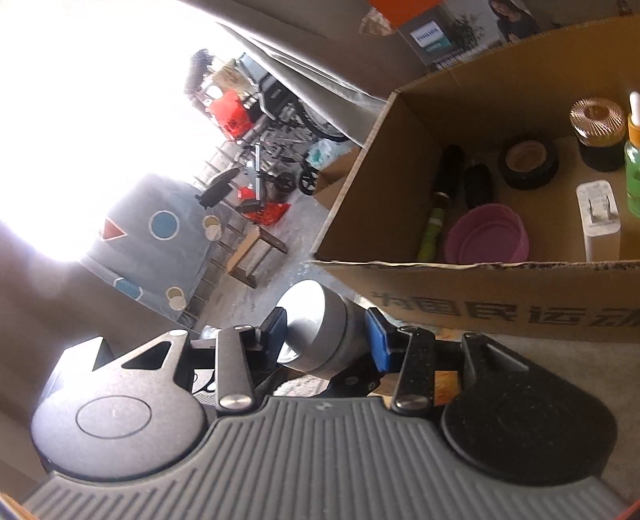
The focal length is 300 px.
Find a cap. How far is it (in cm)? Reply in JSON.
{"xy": [311, 319], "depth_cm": 12.8}
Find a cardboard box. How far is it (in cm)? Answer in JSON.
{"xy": [480, 289], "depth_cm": 13.8}
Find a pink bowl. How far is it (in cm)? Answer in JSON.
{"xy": [487, 233], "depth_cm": 23.6}
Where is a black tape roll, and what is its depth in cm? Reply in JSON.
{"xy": [527, 162], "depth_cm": 23.7}
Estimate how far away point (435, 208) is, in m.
0.298
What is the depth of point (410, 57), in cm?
128.5
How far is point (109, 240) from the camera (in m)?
1.761
